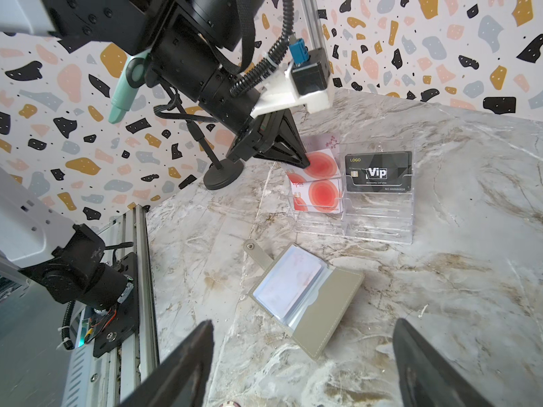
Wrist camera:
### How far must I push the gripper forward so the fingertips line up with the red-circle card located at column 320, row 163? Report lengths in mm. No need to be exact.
roughly 268 millimetres

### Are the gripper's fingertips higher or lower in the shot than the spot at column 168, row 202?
lower

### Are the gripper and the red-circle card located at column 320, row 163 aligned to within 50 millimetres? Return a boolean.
true

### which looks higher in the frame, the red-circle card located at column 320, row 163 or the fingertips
the red-circle card located at column 320, row 163

